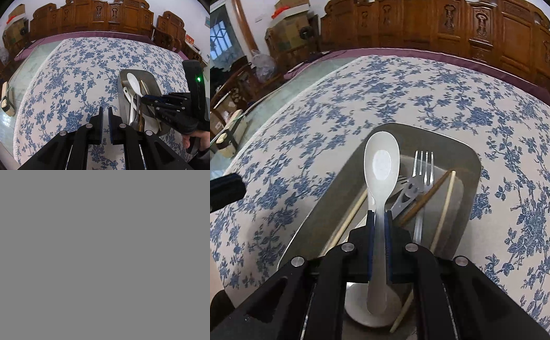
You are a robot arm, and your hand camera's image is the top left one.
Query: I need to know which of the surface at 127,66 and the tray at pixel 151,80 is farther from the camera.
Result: I'd go with the surface at 127,66.
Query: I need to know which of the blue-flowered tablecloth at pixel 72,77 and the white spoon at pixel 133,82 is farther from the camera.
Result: I'd go with the blue-flowered tablecloth.
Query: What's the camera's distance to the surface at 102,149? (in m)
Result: About 0.162 metres from the camera.
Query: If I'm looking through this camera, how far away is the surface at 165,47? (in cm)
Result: Somewhere near 71.4 centimetres.
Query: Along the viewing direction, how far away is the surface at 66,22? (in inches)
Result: About 36.2 inches from the camera.
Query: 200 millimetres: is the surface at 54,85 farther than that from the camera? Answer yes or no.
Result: Yes.
